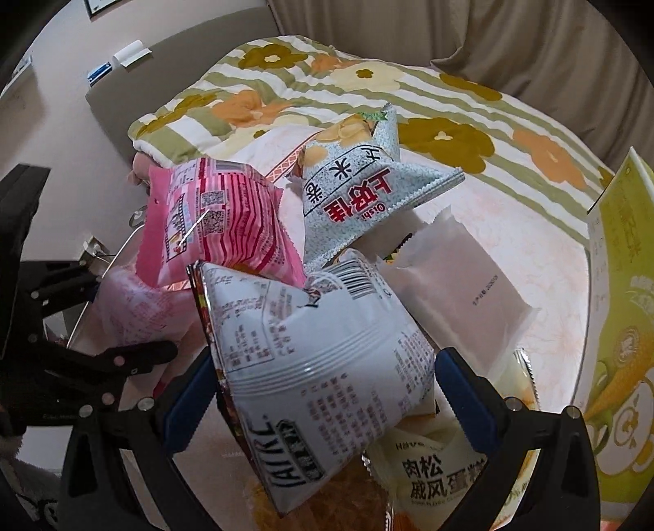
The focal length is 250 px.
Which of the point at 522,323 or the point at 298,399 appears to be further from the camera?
the point at 522,323

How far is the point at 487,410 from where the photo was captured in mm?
61

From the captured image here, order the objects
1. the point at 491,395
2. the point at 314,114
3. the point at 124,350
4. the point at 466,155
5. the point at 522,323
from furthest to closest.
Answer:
the point at 314,114 > the point at 466,155 > the point at 522,323 > the point at 124,350 > the point at 491,395

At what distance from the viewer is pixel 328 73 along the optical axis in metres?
0.736

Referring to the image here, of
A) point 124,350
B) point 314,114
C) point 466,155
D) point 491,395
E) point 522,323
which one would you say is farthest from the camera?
point 314,114

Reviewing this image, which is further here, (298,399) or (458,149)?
(458,149)

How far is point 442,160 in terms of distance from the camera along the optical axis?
18.22 inches

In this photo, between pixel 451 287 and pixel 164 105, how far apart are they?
3.773 ft

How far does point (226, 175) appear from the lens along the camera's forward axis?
0.145 meters

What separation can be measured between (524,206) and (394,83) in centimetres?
76.0

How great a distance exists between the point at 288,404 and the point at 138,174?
0.842m

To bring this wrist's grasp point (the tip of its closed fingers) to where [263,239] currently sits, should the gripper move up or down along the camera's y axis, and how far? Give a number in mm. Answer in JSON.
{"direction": "up", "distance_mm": 60}

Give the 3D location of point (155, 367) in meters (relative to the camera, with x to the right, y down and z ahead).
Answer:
(-0.115, 0.060, 0.133)

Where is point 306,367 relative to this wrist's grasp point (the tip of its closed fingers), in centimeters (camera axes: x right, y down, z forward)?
(-0.8, -0.8, -5.2)

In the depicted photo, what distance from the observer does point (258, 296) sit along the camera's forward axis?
89 mm

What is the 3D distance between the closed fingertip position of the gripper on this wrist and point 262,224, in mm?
83

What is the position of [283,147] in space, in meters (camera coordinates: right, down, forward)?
(-0.052, -0.155, 0.266)

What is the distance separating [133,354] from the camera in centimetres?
10.9

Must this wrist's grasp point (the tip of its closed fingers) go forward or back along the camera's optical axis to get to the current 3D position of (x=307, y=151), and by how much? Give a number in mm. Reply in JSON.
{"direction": "forward", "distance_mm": 45}

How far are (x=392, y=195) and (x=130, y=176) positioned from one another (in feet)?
2.957

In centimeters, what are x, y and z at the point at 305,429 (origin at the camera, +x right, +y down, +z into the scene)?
(-0.7, 4.9, 7.1)

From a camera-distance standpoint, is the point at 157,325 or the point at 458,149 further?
the point at 458,149

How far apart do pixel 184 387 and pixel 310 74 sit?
3.530ft

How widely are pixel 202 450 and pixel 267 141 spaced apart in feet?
1.091

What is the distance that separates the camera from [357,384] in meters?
0.080

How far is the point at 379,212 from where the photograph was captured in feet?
0.483

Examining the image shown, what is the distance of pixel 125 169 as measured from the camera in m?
0.716
